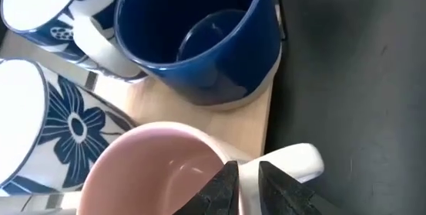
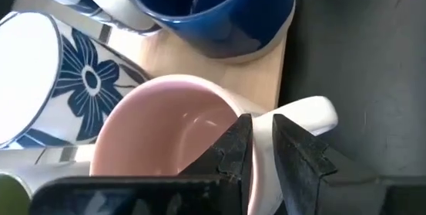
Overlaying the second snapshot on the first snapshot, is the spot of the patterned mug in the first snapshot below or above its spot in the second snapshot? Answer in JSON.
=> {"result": "below"}
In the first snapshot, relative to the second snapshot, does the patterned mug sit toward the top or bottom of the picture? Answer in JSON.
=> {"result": "bottom"}
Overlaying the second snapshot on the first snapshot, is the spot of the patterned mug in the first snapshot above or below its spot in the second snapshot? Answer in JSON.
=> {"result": "below"}
